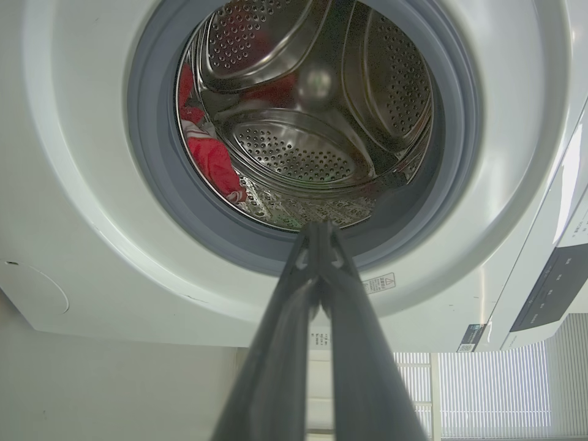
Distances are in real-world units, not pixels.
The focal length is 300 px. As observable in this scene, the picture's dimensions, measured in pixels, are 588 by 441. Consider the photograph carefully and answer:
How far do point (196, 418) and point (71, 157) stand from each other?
114.2 centimetres

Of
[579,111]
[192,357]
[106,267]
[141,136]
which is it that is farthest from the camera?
[192,357]

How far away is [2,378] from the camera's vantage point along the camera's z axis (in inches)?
19.71

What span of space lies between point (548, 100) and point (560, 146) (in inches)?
1.77

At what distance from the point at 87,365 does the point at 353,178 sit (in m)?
0.71

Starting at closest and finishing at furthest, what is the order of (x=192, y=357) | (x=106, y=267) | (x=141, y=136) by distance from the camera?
(x=141, y=136) → (x=106, y=267) → (x=192, y=357)

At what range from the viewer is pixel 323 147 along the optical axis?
704 mm

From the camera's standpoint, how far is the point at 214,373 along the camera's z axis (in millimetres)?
1295

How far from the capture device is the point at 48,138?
31.5 cm

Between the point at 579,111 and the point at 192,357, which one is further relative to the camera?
the point at 192,357

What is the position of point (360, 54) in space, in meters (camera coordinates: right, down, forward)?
(0.126, -0.319, 0.560)

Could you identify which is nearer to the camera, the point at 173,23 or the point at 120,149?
the point at 173,23

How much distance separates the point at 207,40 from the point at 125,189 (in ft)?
1.32

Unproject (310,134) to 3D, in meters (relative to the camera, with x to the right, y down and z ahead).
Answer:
(0.038, -0.196, 0.687)

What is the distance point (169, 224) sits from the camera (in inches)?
14.93

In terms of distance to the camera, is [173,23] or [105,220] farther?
[105,220]

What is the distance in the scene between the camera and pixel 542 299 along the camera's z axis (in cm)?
35.9

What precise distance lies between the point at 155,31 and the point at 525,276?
18.21 inches

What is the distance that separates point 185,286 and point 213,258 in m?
0.06

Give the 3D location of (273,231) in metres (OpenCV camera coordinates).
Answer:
(-0.029, 0.016, 0.444)

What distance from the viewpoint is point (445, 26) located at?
0.23 metres

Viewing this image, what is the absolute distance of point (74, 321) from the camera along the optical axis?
0.49 metres

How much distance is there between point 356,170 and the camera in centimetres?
72.9
